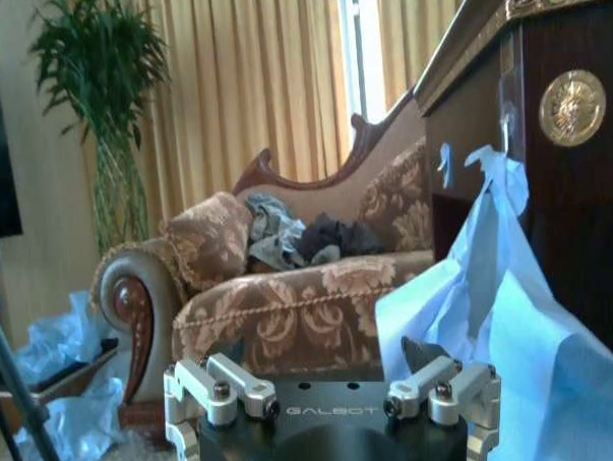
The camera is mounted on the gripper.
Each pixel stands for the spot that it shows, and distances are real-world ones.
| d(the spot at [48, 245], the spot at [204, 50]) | 1.64m |
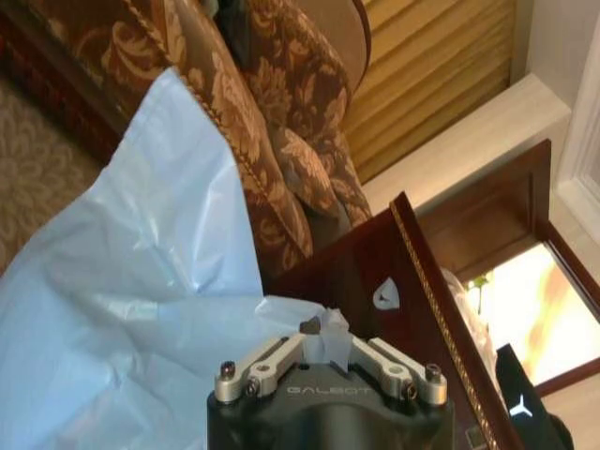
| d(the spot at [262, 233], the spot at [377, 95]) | 2.30m |
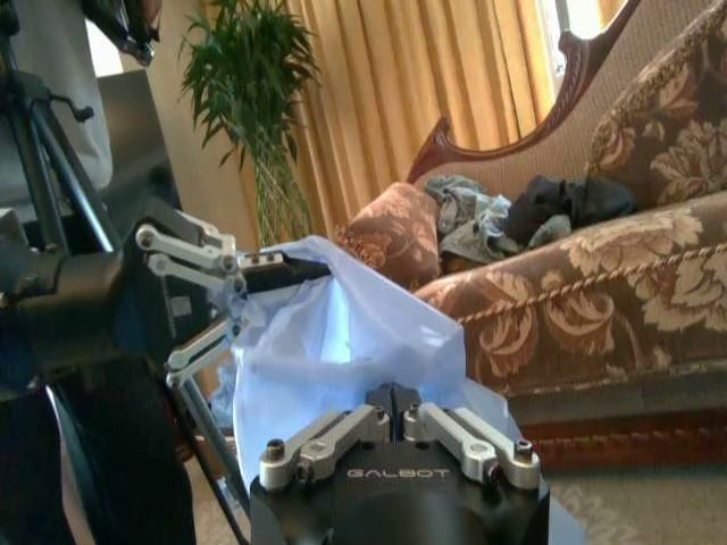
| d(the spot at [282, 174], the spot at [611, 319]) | 1.72m |
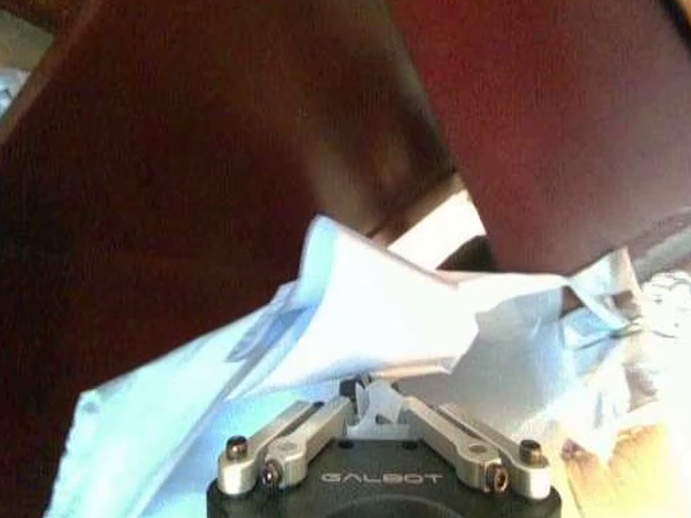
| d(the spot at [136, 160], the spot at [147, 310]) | 0.24m |
